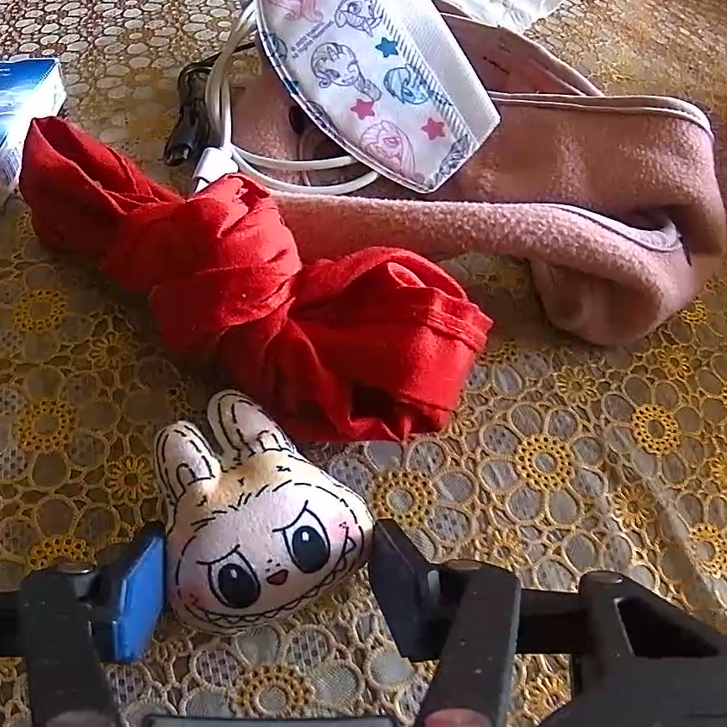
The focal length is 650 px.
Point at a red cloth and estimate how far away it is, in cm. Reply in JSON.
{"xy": [360, 347], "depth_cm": 15.7}
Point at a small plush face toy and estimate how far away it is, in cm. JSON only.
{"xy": [264, 529], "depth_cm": 13.2}
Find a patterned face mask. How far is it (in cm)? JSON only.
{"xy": [354, 43], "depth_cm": 22.9}
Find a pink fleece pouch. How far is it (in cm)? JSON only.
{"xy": [594, 187], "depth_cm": 21.0}
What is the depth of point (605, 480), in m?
0.185
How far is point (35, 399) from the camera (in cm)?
19.7
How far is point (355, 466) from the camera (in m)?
0.188
